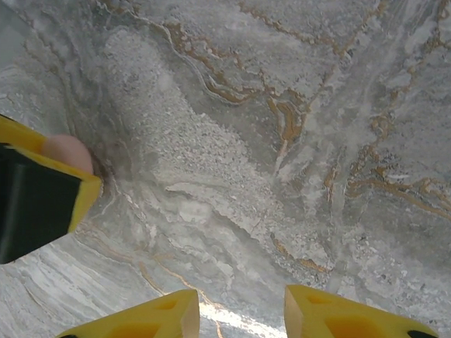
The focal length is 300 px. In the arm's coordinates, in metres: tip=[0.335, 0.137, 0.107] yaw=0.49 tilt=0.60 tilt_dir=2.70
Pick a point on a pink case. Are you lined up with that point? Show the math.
Pink case: pixel (68, 151)
Where the gripper would land if it went straight down: (299, 249)
Offset right in the picture ≈ -0.146 m
Offset up in the picture ≈ 0.064 m
Picture right, in the arm's axes = (cos(yaw), sin(yaw)) = (cos(0.49), sin(0.49)) = (0.882, 0.471)
Picture up, in the arm's axes = (-sin(yaw), cos(yaw)) = (-0.471, 0.882)
Move = offset right × picture right + offset up × picture up = -0.146 × (0.882, 0.471) + 0.064 × (-0.471, 0.882) = (-0.159, -0.012) m
Target = tip + move = (0.335, 0.137) + (-0.159, -0.012) = (0.176, 0.125) m
Distance to move = √((-0.159)² + (-0.012)²) = 0.159 m
Lined up (within 0.02 m)? 0.159 ≥ 0.02, so no
